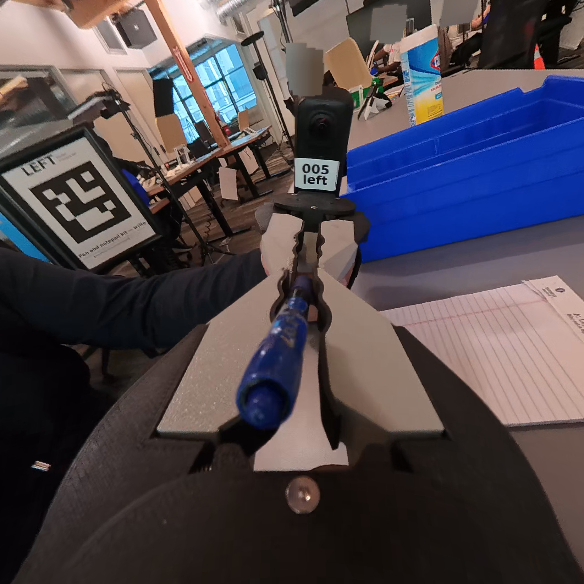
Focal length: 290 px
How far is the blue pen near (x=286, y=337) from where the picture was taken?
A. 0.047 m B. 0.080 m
B.
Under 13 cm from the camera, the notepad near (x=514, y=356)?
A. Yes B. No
B.
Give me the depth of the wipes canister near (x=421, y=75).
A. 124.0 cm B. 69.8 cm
B.
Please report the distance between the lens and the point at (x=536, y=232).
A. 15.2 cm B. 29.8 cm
B.
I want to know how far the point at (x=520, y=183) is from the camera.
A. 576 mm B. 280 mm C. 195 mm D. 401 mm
B.
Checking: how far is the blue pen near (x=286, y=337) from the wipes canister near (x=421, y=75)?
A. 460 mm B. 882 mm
B.
